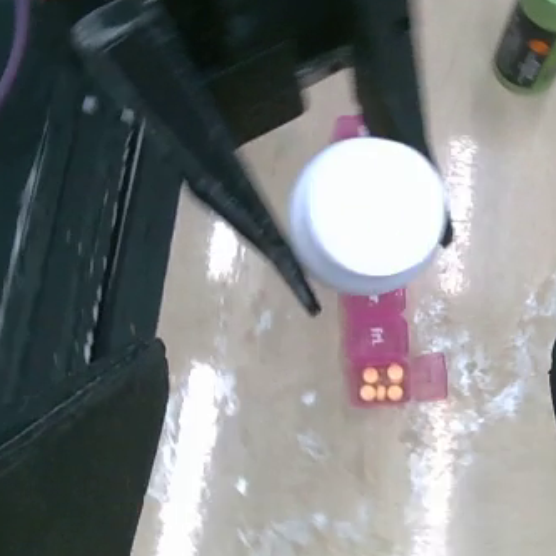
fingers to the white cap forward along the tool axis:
51 mm.
